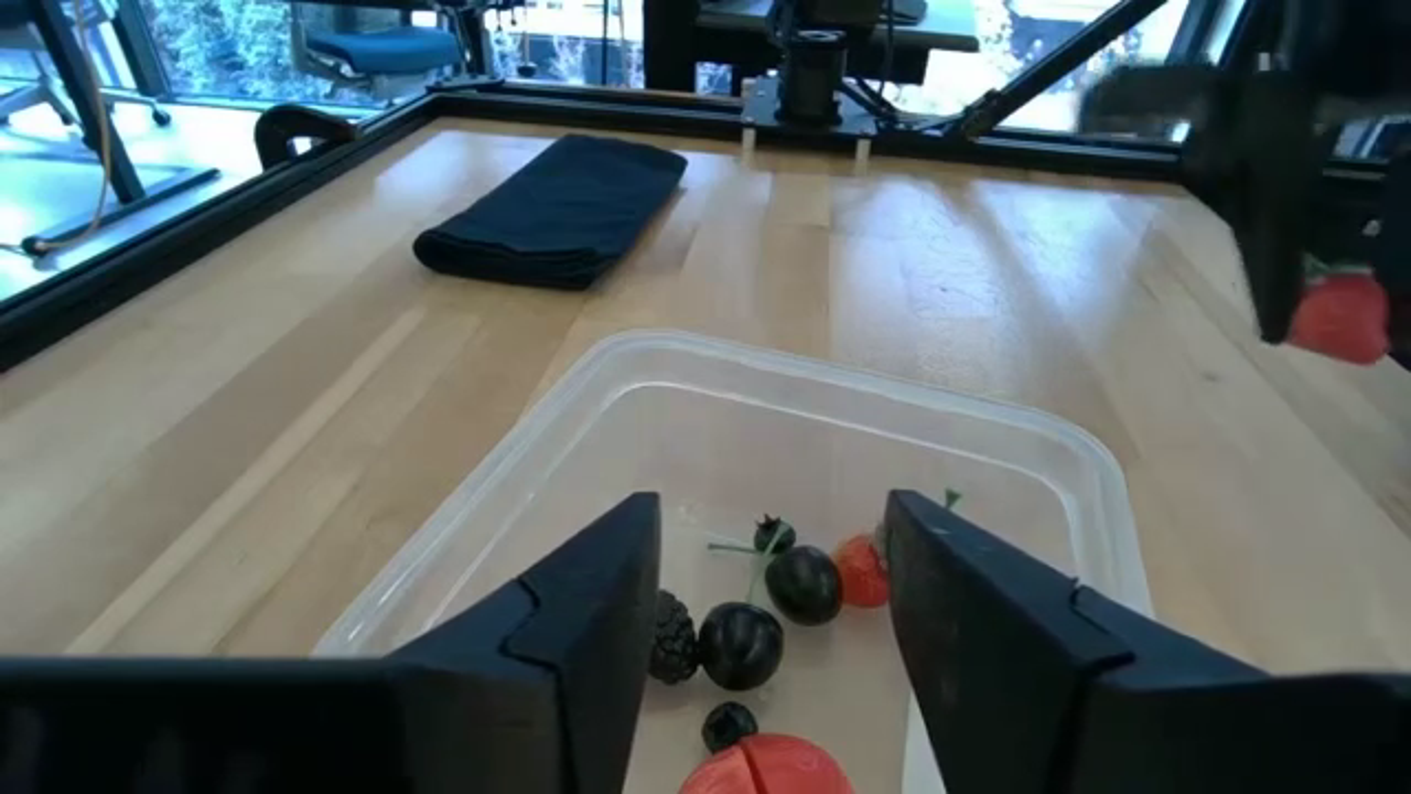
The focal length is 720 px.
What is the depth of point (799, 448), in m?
0.265
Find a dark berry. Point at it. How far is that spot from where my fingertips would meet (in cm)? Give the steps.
Where the fingertips would meet: pixel (778, 528), depth ≈ 11.0 cm
Dark berry: pixel (673, 662), depth ≈ 22.0 cm
Forward = object depth - fingertip depth = 22.0 - 11.0 = 11.0 cm
Right of the fingertips ≈ -2.2 cm
Down from the fingertips ≈ 6.1 cm
Straight-line distance = √(forward² + right² + down²) = √(11.0² + (-2.2)² + 6.1²) = 12.8 cm
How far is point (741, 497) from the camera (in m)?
0.288
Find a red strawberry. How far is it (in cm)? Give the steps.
Location: (1339, 318)
Edges: (1339, 274), (1339, 358)
Apparent size = 358 - 274 = 84 px
Real size ≈ 3.1 cm
Depth = focal length × real size / apparent size = 720 × 3.1 / 84 = 26.6 cm
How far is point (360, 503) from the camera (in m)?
0.272
